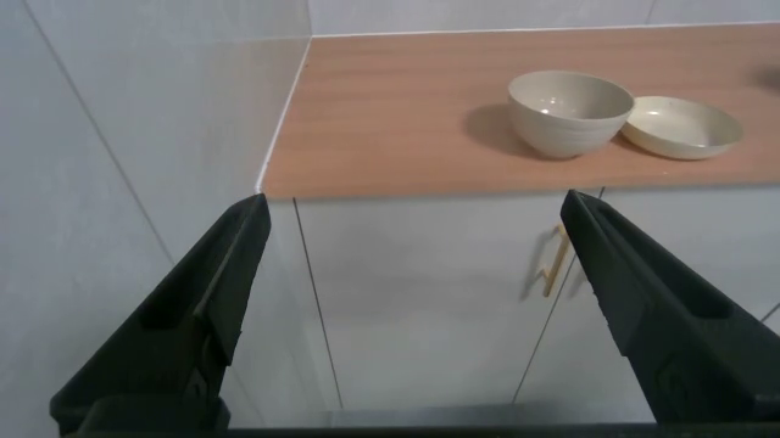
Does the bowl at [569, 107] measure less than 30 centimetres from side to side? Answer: yes
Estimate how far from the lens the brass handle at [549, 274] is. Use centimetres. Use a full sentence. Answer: The brass handle at [549, 274] has a depth from the camera of 59.4 centimetres.
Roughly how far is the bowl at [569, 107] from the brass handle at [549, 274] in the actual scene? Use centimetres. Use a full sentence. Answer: A straight line from the bowl at [569, 107] to the brass handle at [549, 274] would be 24.2 centimetres long.
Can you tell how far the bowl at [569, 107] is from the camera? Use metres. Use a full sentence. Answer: From where the picture was taken, the bowl at [569, 107] is about 0.536 metres away.
